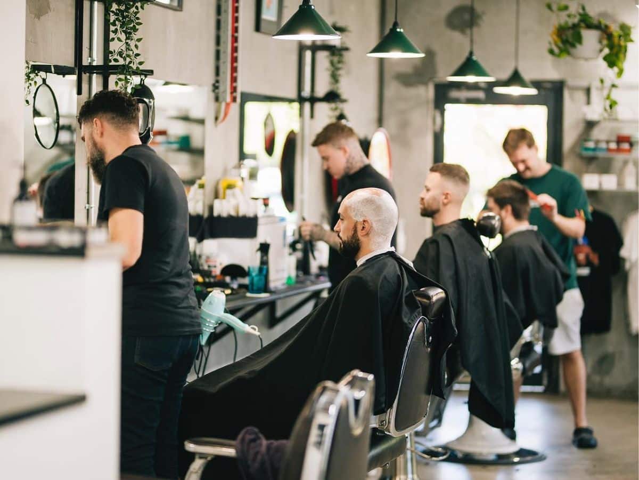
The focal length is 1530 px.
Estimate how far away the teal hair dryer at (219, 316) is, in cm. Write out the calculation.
Opposite edges: (200, 336), (260, 336)
Real span ≈ 21.7 cm
Span in pixels = 260 − 200 = 60 px
Distance from the camera = focal length × real span ÷ span in pixels = 1530 × 21.7 ÷ 60 = 553.4 cm
